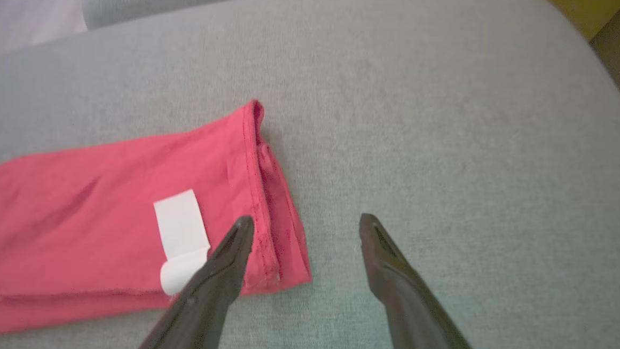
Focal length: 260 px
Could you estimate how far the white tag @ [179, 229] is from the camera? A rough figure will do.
The white tag @ [179, 229] sits 0.14 meters from the camera.
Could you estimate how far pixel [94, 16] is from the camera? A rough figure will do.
Pixel [94, 16] sits 0.43 meters from the camera.
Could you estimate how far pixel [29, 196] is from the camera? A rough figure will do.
Pixel [29, 196] sits 0.17 meters from the camera.
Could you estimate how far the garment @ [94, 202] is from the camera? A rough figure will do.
The garment @ [94, 202] sits 0.16 meters from the camera.
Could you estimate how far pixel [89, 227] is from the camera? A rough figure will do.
Pixel [89, 227] sits 0.15 meters from the camera.
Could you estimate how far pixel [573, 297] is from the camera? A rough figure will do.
Pixel [573, 297] sits 0.14 meters from the camera.
